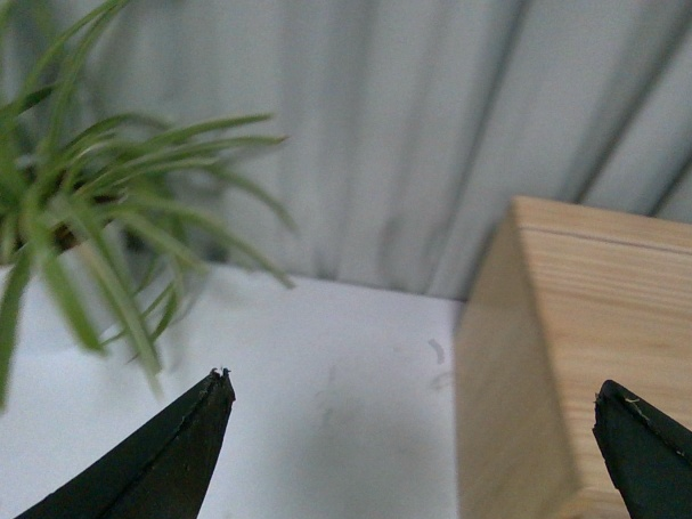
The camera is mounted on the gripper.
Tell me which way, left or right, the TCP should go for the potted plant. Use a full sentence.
Relative to the gripper, the potted plant is on the left.
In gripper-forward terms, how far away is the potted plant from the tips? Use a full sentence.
The axial distance from the jaws to the potted plant is 32.0 cm.
